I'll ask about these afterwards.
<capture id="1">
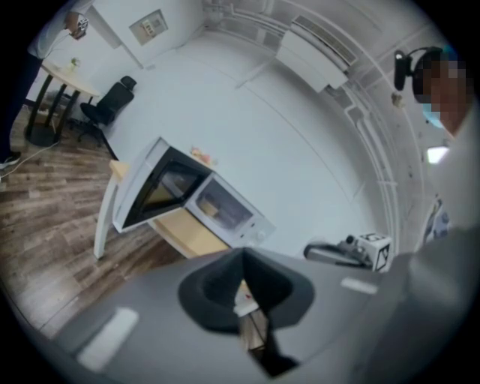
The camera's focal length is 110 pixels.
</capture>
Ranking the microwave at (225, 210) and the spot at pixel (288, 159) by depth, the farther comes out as the spot at pixel (288, 159).
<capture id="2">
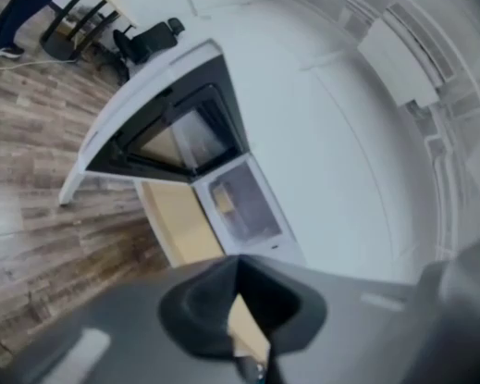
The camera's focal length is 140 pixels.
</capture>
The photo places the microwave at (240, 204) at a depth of 0.48 metres.
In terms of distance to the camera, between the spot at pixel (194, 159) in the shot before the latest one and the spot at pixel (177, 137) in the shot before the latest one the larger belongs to the spot at pixel (177, 137) in the shot before the latest one.
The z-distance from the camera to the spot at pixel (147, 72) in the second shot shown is 0.10 metres.
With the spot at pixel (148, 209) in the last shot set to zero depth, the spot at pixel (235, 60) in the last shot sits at 0.92 metres.
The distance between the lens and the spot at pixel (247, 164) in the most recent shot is 0.45 metres.
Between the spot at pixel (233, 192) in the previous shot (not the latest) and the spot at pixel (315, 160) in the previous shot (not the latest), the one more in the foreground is the spot at pixel (233, 192) in the previous shot (not the latest).
